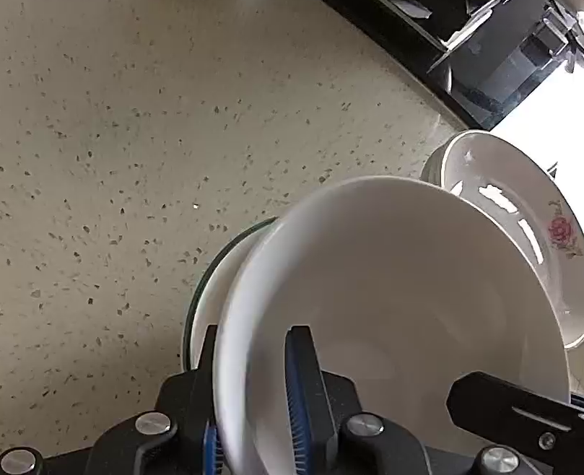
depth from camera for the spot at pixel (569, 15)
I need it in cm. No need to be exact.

It's 68 centimeters away.

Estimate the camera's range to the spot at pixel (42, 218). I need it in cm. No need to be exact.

The camera is 18 centimeters from the spot at pixel (42, 218).

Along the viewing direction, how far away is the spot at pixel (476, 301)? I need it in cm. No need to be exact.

14 centimeters.

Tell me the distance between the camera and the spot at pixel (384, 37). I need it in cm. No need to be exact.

It's about 35 centimeters away.

